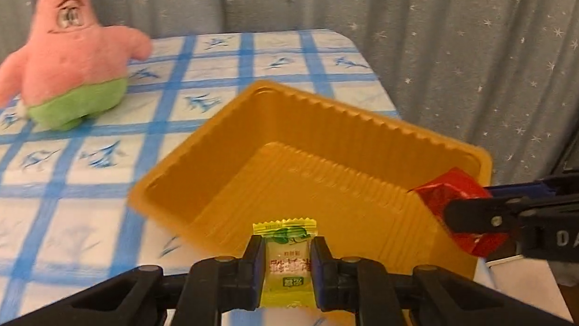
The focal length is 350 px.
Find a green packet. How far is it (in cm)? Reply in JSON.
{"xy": [289, 286], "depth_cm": 13.8}
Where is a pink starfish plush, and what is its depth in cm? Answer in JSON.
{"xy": [68, 74], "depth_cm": 36.4}
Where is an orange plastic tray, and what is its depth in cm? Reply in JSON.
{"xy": [281, 152], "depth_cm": 40.1}
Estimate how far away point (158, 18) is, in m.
0.662
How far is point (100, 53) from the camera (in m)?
0.395
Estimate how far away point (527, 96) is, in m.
0.944
